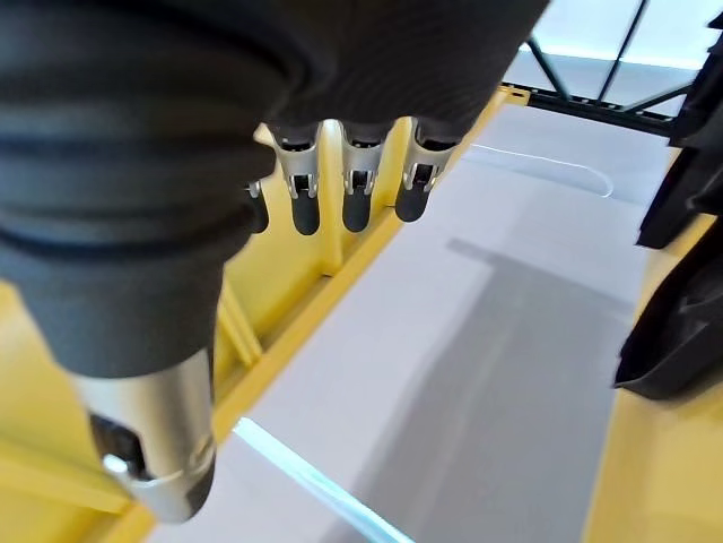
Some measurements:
Has the spot at pixel (x=328, y=108) got more than 0.035 m of space between it and the camera? (yes/no)
Yes.
distance from camera to the spot at pixel (x=157, y=474)? Use m. Number only.
0.066
What's the camera depth reading for the spot at pixel (x=103, y=397)? Use m. Number only.
0.060
The spot at pixel (x=329, y=86) — depth? Use m. Number only.
0.062
What's the range from the camera to the spot at pixel (x=198, y=477)? Use m. Number only.
0.070
Report the depth value at the spot at pixel (x=479, y=77). Use m. Number only.
0.070
How far back from the lens is the spot at pixel (x=376, y=94)? Use m. Number only.
0.067
